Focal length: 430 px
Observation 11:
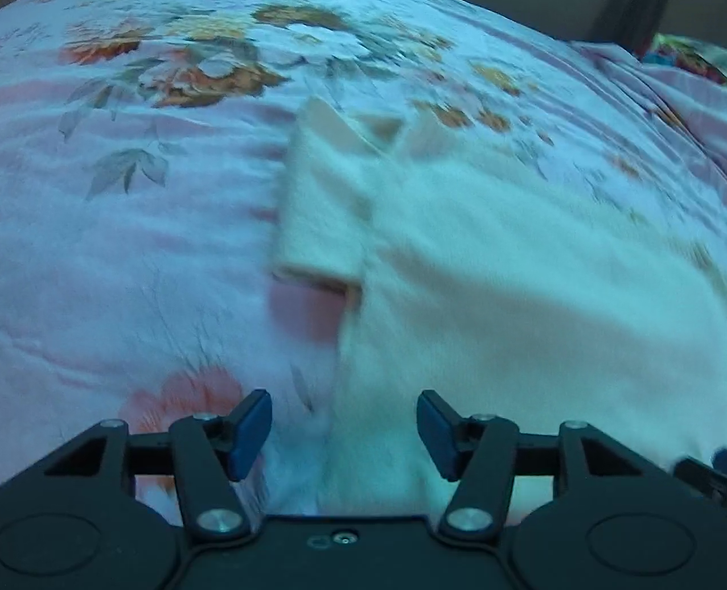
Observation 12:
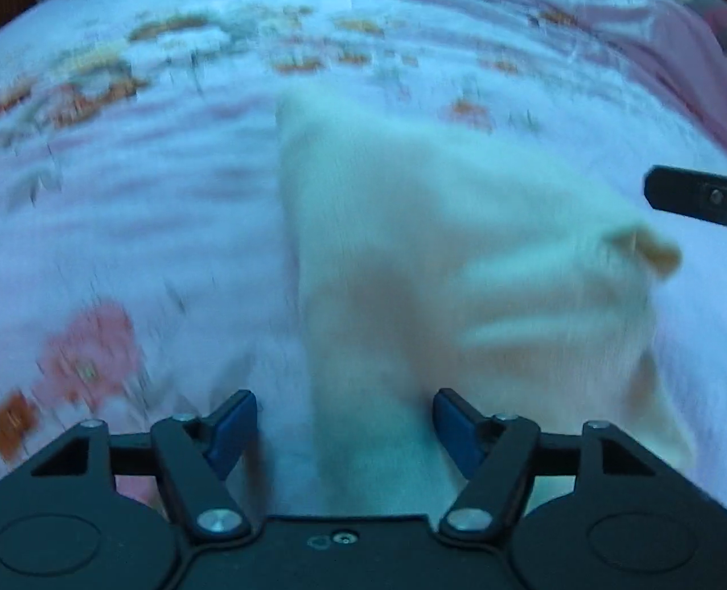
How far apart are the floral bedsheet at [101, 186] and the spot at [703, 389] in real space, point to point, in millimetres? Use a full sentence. As the crow flies, the floral bedsheet at [101, 186] to the spot at [703, 389] is 412 mm.
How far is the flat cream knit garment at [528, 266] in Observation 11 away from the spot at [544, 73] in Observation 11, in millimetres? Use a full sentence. The flat cream knit garment at [528, 266] in Observation 11 and the spot at [544, 73] in Observation 11 sit about 521 mm from each other.
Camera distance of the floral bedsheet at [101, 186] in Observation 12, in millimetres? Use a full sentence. Relative to the camera, the floral bedsheet at [101, 186] in Observation 12 sits at a depth of 238 mm.
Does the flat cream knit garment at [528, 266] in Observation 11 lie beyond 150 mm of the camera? Yes.
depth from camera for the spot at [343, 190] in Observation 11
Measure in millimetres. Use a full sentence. The camera is separated from the spot at [343, 190] in Observation 11 by 237 mm.
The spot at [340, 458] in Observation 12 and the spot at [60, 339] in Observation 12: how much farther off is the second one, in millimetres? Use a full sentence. Relative to the spot at [340, 458] in Observation 12, the spot at [60, 339] in Observation 12 is further back by 34 mm.
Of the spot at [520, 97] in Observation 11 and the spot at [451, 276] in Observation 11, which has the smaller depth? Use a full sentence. Measured from the camera, the closer of the spot at [520, 97] in Observation 11 and the spot at [451, 276] in Observation 11 is the spot at [451, 276] in Observation 11.
